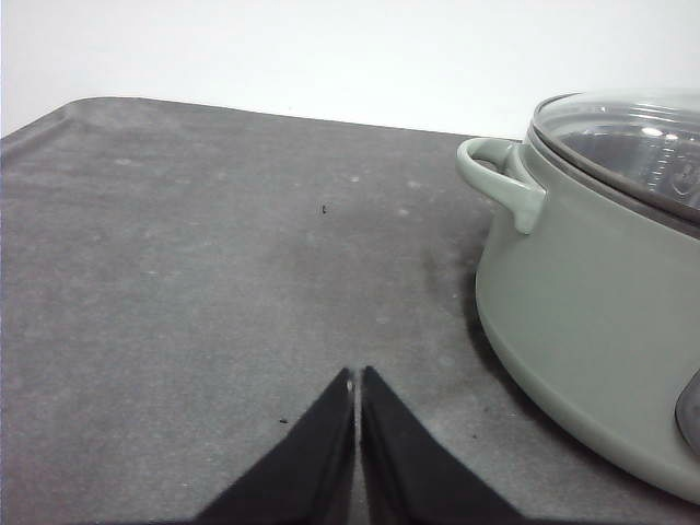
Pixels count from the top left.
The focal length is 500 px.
Camera distance of the steamer at <591, 329>, in millimeters? Roughly is fine. Return JSON. -> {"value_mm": 221}
